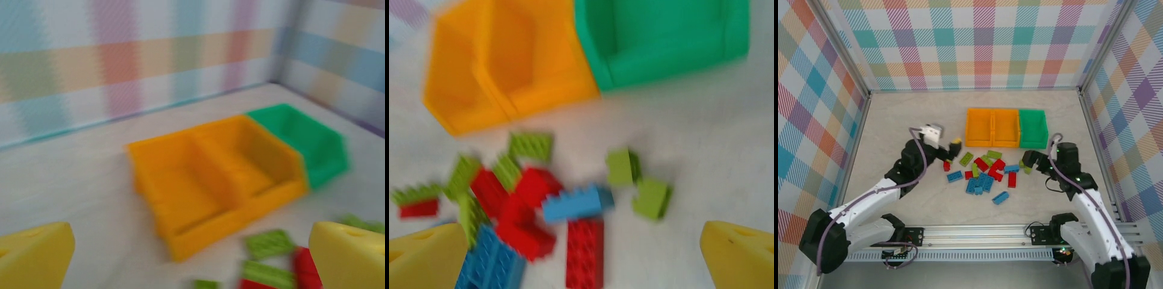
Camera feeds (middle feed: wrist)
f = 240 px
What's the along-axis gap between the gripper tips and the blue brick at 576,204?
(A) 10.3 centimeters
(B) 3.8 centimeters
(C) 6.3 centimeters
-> A
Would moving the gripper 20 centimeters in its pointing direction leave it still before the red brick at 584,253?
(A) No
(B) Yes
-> A
